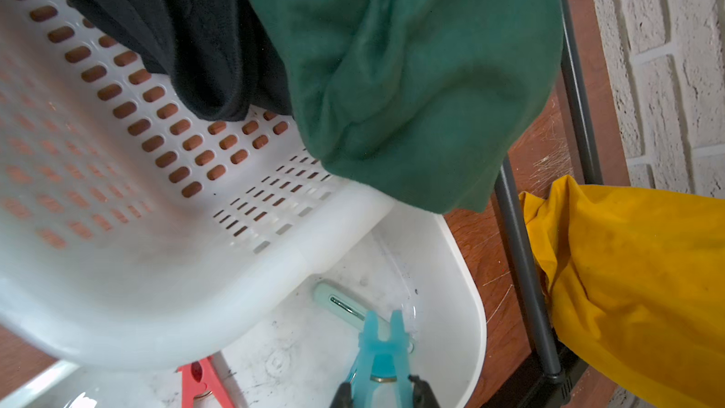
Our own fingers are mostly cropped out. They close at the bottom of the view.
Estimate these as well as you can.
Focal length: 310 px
how far to the white basket seen at (x=150, y=221) from gripper tips in each direction
Answer:
Left 10.8cm, up 2.7cm, forward 6.3cm
